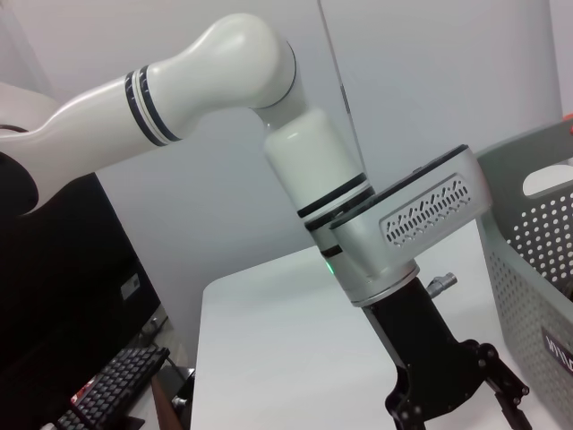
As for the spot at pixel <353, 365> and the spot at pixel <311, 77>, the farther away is the spot at pixel <311, 77>.
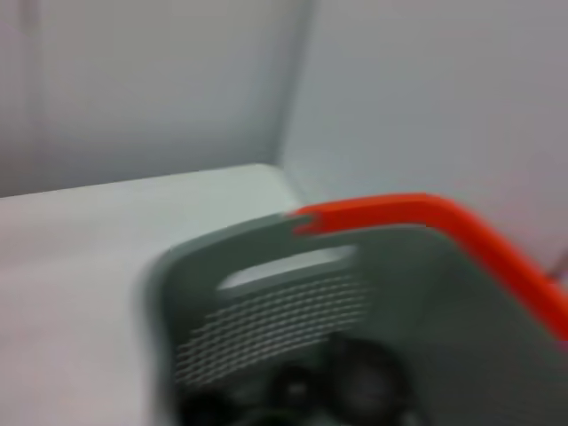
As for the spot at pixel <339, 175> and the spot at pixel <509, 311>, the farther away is the spot at pixel <339, 175>.
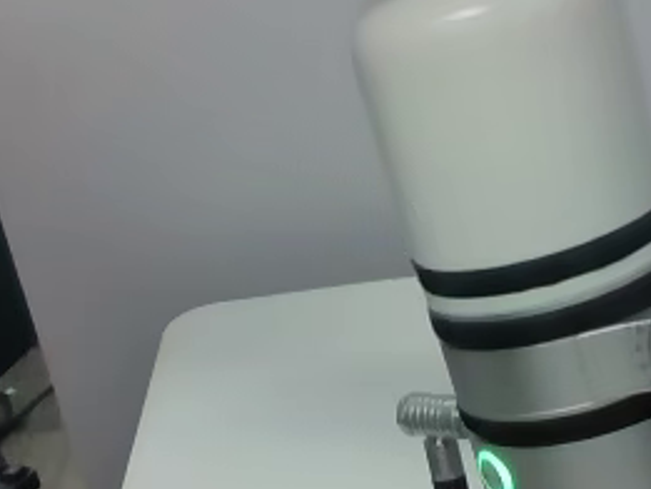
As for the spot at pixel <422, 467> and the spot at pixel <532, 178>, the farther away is the spot at pixel <422, 467>.
